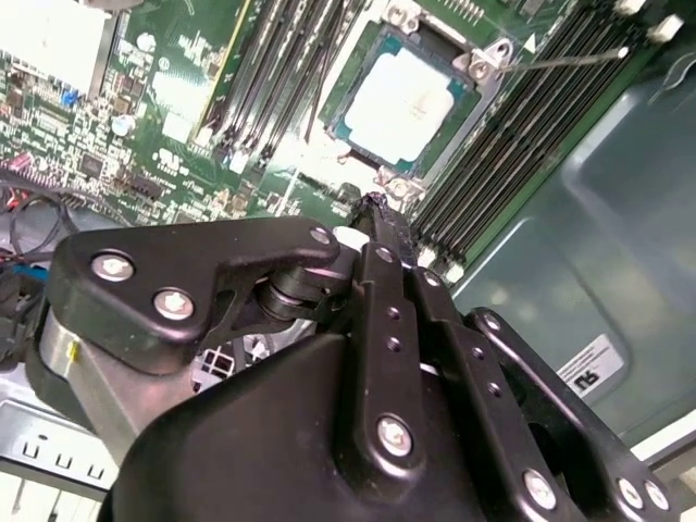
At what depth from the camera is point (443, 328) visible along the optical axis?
0.104 m

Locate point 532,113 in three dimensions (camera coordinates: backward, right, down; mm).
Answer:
(-217, 94, -73)

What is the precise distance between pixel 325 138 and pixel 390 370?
0.168 metres

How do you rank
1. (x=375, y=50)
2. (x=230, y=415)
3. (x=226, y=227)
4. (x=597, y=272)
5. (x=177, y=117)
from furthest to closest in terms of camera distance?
(x=177, y=117), (x=375, y=50), (x=597, y=272), (x=226, y=227), (x=230, y=415)

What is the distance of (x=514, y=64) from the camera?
0.679 feet

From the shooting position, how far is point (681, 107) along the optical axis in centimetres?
18.2

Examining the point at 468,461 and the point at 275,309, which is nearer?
the point at 468,461

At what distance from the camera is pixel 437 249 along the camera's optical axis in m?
0.252

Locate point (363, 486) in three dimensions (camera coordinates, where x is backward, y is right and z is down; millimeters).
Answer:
(-61, 2, 33)

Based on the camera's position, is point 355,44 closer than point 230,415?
No

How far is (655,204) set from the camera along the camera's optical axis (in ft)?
0.560

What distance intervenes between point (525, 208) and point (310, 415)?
21.1 cm

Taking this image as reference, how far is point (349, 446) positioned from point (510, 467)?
0.027 m

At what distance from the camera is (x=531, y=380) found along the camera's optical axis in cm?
10.8

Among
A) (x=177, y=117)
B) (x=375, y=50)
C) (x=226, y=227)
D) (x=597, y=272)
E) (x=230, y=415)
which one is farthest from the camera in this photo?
(x=177, y=117)

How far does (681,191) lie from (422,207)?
12.0 centimetres

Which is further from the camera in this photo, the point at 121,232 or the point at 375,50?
the point at 375,50

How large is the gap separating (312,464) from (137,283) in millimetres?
41

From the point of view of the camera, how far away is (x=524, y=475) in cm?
6.8

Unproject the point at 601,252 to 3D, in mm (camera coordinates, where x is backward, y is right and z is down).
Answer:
(-182, 109, -2)

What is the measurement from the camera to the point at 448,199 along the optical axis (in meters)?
0.244

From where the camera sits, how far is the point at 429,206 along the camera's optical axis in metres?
0.246

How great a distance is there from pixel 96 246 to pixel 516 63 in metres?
0.205
